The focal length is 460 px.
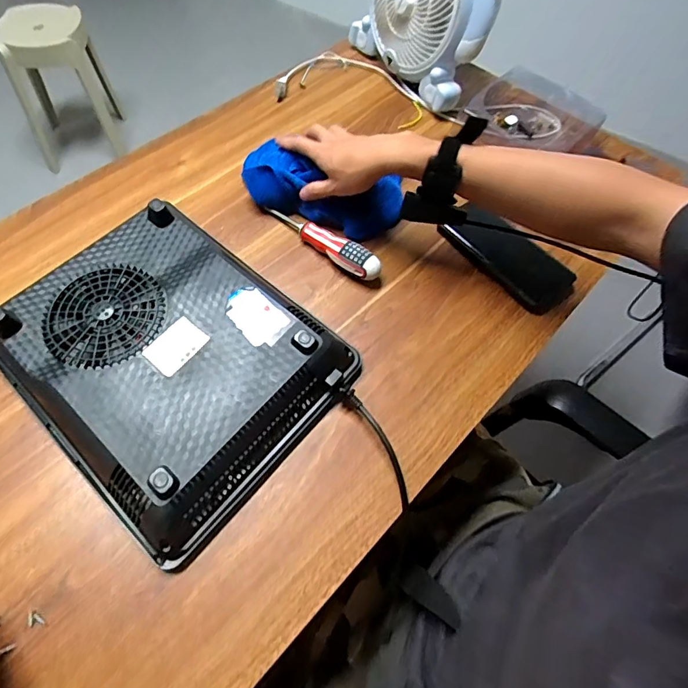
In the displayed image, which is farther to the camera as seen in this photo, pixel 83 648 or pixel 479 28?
pixel 479 28

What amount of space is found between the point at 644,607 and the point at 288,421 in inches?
11.40

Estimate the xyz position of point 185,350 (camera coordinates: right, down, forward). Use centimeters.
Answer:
(-15.7, 0.5, 43.8)

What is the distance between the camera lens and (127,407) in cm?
40.6

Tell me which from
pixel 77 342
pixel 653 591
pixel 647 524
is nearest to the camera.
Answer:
pixel 653 591

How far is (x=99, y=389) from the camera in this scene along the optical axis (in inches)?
16.15

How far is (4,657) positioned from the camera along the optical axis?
1.178 feet

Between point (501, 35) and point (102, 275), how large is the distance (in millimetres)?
814

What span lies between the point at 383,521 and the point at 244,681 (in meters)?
0.166

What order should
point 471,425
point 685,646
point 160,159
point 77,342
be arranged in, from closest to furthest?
point 685,646
point 77,342
point 471,425
point 160,159

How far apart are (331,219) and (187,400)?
0.299 m

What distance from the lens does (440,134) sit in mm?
713

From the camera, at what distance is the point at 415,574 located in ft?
1.684

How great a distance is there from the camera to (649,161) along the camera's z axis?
709 mm

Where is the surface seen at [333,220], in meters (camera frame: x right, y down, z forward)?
(-0.015, -0.161, 0.577)

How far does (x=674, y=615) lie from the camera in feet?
0.784

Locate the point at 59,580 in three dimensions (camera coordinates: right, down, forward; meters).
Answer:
(-0.247, 0.203, 0.391)

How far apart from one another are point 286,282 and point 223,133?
0.958 feet

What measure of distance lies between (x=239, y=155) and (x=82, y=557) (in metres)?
0.520

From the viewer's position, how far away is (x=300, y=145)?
535 millimetres

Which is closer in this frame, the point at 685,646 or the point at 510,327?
the point at 685,646

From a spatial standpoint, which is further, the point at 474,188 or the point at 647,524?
the point at 474,188

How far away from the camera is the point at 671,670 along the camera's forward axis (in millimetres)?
220
